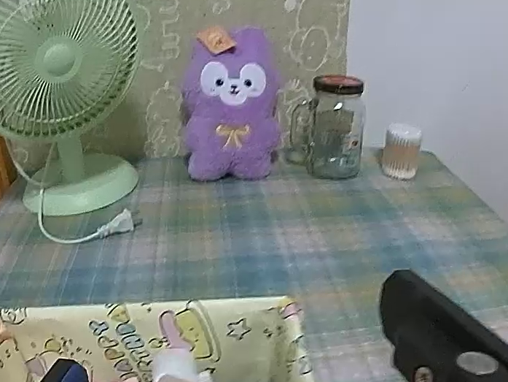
[request] If something were placed exactly halfway between the purple plush toy at pixel (229,114) and the green desk fan at pixel (52,80), would it appear to the left of the purple plush toy at pixel (229,114)?
[reply] Yes
[request] Which edge should a side-to-side scan start from, right or left, if the purple plush toy at pixel (229,114) is meant to come ahead of the green desk fan at pixel (52,80)?
[reply] Right
[request] Which edge of the photo, right or left, is the cotton-swab tub at pixel (401,150) farther from?
[reply] Left
